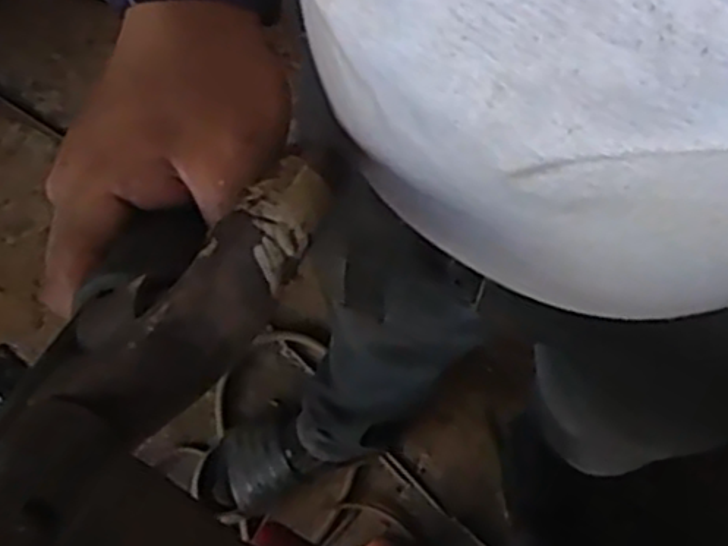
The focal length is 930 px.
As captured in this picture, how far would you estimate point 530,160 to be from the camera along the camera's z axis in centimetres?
23.8

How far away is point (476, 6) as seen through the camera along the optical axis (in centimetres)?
23.0

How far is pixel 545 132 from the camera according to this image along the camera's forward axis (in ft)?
0.758

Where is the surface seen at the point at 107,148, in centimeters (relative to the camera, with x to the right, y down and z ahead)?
(-8.2, -4.0, 30.7)

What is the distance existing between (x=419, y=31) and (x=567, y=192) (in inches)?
2.31

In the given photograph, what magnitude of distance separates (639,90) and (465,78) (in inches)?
1.80

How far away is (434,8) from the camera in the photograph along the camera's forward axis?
23.7 centimetres

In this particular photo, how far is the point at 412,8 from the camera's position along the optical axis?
24.2cm

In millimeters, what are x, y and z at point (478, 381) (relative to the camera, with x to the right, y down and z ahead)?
(151, 141, 1203)

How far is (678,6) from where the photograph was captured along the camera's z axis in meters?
0.210

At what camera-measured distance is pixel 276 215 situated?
278mm

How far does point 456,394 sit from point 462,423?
38 millimetres

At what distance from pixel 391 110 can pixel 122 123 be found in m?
0.095

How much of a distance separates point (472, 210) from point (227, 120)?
0.285 feet

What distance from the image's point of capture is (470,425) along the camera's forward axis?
1188mm

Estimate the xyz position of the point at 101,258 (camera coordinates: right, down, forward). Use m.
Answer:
(-0.085, -0.005, 0.310)

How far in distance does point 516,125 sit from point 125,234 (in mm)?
142

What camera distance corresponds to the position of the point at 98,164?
30.7 cm
